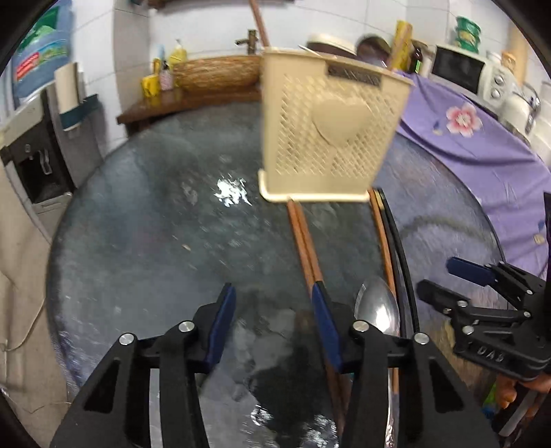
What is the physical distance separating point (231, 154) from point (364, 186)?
19.7 centimetres

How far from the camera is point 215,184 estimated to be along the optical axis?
0.819 ft

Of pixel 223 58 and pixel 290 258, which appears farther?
pixel 223 58

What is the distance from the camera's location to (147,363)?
0.198 ft

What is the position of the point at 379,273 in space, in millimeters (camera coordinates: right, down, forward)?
(97, 38, 178)

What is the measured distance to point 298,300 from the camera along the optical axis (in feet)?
0.519

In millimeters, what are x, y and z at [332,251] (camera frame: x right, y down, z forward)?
(54, 18, 192)

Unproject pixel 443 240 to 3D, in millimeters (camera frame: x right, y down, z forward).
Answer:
(222, 11, 212)

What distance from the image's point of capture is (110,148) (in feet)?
2.166

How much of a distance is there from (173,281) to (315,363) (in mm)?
129

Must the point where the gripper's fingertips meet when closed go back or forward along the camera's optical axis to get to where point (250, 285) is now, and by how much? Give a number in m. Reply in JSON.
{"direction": "forward", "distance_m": 0.033}

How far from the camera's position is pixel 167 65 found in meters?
0.694

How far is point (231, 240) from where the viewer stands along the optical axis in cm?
19.3

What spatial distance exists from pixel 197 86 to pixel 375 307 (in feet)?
2.713

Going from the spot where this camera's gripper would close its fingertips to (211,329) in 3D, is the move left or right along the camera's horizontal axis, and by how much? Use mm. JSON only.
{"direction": "left", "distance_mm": 26}

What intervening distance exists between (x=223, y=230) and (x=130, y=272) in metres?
0.101

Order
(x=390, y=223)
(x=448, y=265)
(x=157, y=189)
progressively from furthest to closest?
1. (x=157, y=189)
2. (x=390, y=223)
3. (x=448, y=265)

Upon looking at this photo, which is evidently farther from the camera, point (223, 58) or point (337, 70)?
point (223, 58)

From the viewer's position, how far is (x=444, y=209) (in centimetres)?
26.0

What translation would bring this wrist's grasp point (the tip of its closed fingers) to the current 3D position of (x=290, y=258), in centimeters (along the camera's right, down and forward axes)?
(1.4, -1.1, 5.4)

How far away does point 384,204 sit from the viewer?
23.6 centimetres

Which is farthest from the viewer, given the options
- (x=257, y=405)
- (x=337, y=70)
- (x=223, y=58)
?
(x=223, y=58)

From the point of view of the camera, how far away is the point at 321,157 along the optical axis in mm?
194

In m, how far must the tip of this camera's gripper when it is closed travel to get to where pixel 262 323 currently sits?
0.035

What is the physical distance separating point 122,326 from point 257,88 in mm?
833

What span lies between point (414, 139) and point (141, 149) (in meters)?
0.836

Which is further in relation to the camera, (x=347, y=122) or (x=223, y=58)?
(x=223, y=58)
